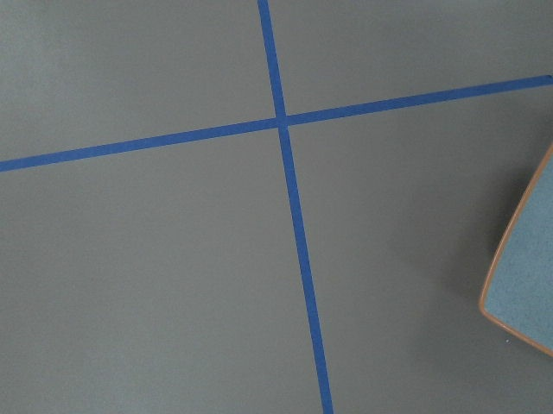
Query: Who's farther from the camera here, the surface at (90, 217) or the plate at (527, 276)?
Result: the surface at (90, 217)
Query: Could you work out the distance between the plate at (527, 276) and the surface at (302, 252)?
Result: 19.1 centimeters
Query: What depth would a depth sensor at the camera report for the surface at (97, 318)?
Result: 38.9 centimeters
Query: Straight-line distance, the surface at (247, 310) to the surface at (28, 96)?
Result: 29.9 centimeters
